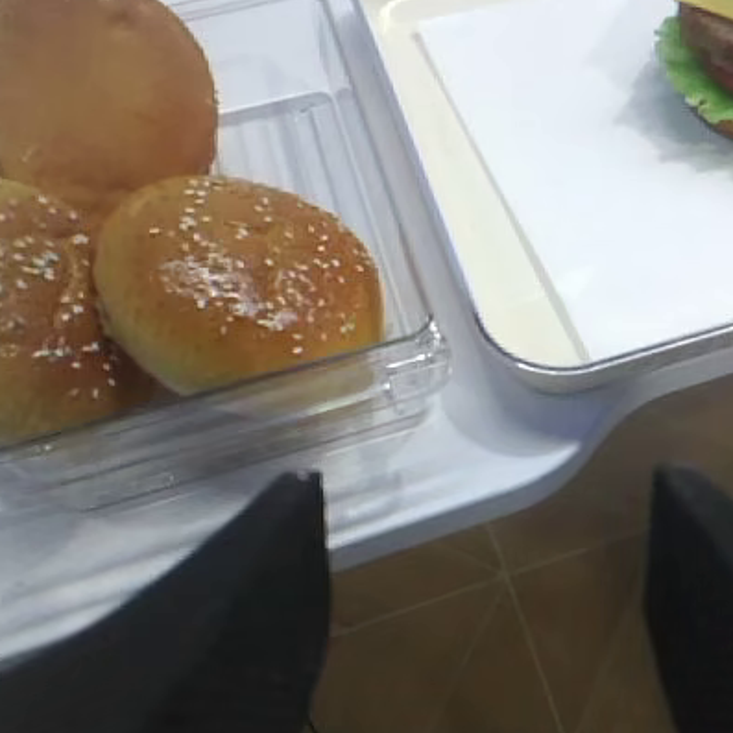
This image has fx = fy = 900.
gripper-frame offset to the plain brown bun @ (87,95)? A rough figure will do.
Roughly 13 cm to the left, 4 cm up and 23 cm forward.

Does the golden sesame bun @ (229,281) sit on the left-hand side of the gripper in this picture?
Yes

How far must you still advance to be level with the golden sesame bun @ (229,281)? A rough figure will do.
It's 16 cm.

